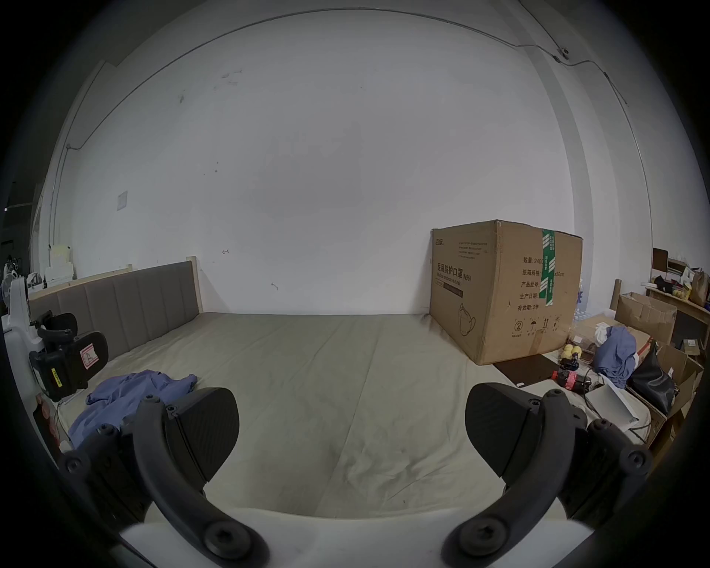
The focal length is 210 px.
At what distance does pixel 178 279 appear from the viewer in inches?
38.16

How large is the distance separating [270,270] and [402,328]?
801mm

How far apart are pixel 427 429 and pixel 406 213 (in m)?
1.036

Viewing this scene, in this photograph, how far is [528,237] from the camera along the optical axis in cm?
53.4

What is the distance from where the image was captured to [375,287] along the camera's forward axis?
1194 mm

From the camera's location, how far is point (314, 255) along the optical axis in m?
1.157

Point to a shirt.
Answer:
[137,397]

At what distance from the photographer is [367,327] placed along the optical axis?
1.004 meters

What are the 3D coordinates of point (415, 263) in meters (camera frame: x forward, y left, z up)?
(1.169, -0.344, 0.121)

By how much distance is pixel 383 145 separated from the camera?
1031mm

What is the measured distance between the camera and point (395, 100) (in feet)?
3.156

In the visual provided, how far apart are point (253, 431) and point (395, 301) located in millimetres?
992

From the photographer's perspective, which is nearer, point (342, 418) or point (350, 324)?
point (342, 418)

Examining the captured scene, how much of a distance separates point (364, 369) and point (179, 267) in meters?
1.199

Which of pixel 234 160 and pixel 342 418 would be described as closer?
pixel 342 418

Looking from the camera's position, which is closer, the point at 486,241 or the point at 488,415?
the point at 488,415

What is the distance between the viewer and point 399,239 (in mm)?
1142

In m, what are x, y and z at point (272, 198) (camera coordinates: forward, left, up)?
(1.092, 0.475, 0.496)
